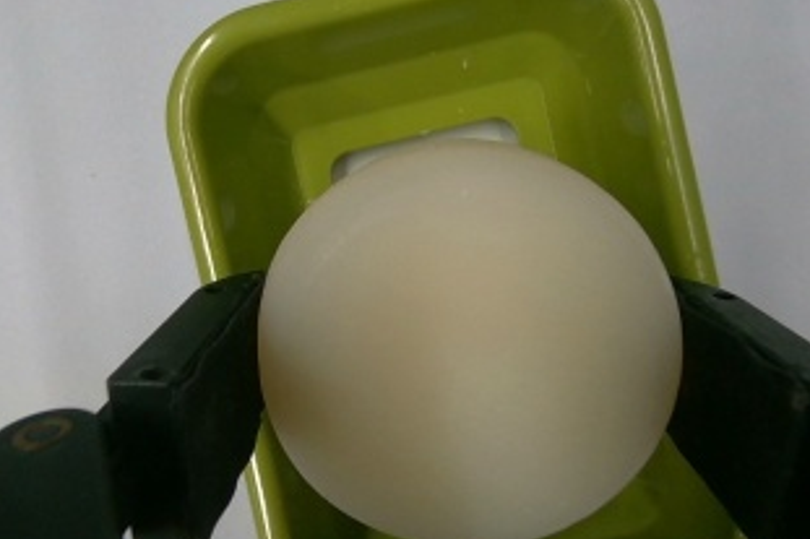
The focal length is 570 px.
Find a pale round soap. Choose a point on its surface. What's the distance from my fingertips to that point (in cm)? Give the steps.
Where the fingertips would meet: pixel (447, 298), depth ≈ 11.2 cm
Pale round soap: pixel (470, 321), depth ≈ 7.5 cm
Forward = object depth - fingertip depth = 7.5 - 11.2 = -3.7 cm
Right of the fingertips ≈ 0.0 cm
Down from the fingertips ≈ 0.1 cm
Straight-line distance = √(forward² + right² + down²) = √((-3.7)² + 0.0² + 0.1²) = 3.7 cm
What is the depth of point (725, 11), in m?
0.135
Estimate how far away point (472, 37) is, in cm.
11.8
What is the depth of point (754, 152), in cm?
13.5
